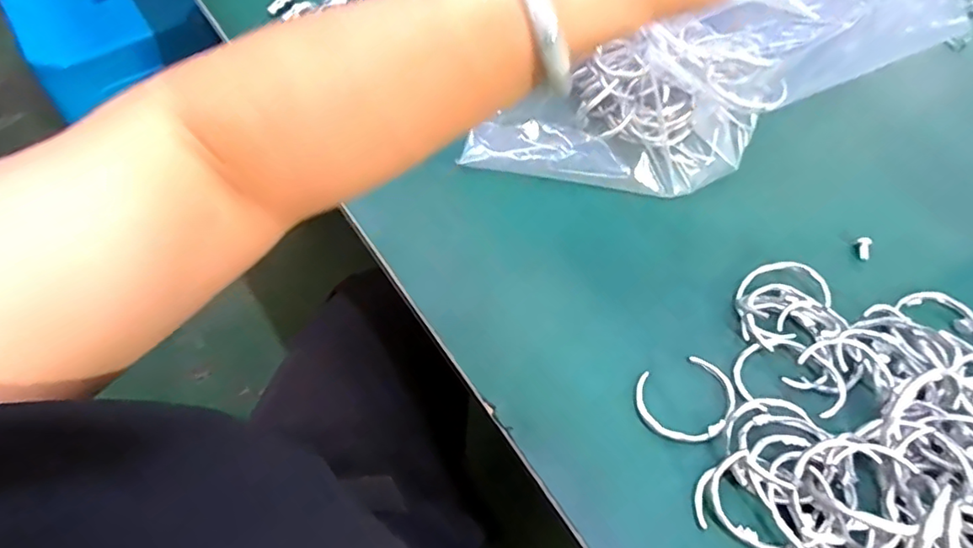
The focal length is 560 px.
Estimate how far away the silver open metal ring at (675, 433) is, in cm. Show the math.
Opposite edges: (633, 400), (735, 400)
Physical size: about 6.9 cm
Apparent size = 735 - 633 = 102 px
Depth = focal length * physical size / apparent size = 560 * 6.9 / 102 = 37.9 cm
